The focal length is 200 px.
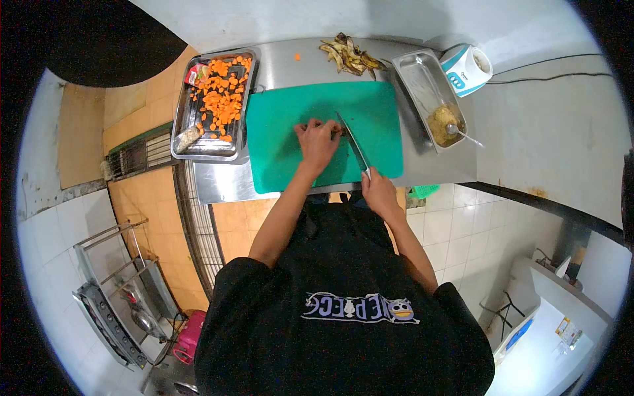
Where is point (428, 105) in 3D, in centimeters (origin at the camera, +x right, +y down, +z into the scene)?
(33.0, -31.0, 55.2)

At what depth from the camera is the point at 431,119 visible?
21.99 inches

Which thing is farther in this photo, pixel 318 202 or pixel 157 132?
pixel 157 132

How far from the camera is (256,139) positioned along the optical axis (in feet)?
1.781

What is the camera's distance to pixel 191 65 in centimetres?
43.7

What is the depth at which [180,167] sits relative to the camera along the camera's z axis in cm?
125.1

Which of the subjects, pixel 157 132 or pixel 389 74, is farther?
pixel 157 132

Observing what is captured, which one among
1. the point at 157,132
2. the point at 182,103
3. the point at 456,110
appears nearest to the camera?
the point at 182,103

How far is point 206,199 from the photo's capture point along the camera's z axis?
1.844 ft

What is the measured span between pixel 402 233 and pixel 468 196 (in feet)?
4.937

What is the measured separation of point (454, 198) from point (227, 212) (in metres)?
1.784

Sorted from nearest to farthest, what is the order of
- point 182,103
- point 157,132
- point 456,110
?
point 182,103
point 456,110
point 157,132

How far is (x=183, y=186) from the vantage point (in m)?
1.288

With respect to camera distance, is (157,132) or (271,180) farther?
(157,132)

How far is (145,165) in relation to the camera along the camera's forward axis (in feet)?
3.856

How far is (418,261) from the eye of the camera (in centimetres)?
42.3

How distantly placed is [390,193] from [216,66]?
2.156 feet

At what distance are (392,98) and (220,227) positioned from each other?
137.0 centimetres

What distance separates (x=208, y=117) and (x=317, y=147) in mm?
373

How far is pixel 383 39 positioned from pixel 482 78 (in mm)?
338

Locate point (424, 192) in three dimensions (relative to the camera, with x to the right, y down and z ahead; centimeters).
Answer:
(66.4, -5.2, 128.2)

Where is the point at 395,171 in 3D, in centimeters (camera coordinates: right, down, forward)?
(20.6, -8.7, 58.8)

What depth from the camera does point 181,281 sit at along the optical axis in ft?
4.461
